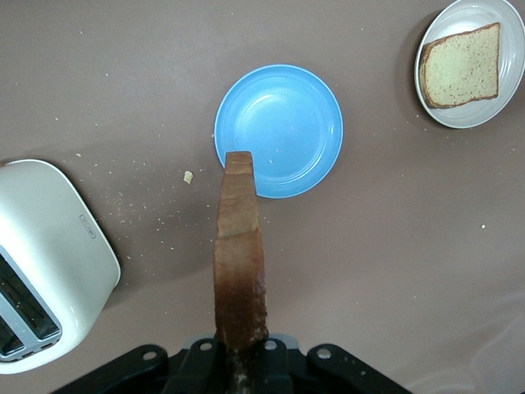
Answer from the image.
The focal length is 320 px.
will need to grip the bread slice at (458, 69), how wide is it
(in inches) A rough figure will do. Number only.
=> 5
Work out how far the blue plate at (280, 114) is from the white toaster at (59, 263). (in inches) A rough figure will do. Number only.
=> 14
